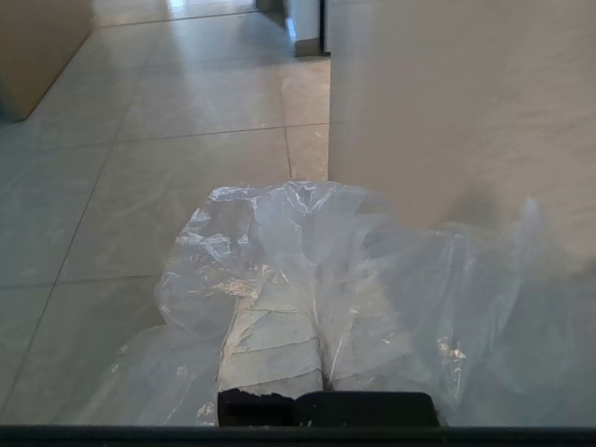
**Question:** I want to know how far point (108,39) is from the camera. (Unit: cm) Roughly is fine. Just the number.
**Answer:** 210

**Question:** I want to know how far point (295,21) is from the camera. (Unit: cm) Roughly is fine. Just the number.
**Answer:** 173

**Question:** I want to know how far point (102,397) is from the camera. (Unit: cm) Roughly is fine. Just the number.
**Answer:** 75

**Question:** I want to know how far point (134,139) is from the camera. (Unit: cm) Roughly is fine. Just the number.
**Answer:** 139

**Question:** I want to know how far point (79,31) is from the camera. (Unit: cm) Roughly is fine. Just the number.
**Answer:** 204

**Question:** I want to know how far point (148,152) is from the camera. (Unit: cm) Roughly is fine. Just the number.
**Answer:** 133

